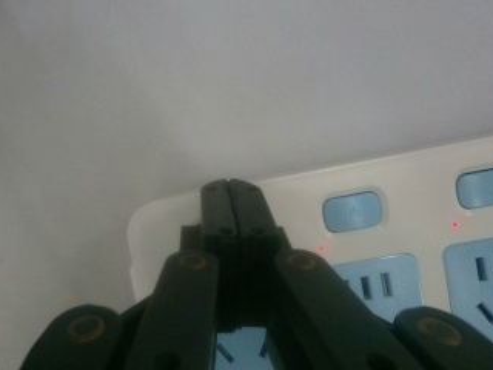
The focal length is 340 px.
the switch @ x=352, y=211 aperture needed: 11 millimetres.
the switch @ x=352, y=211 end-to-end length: 18 millimetres.
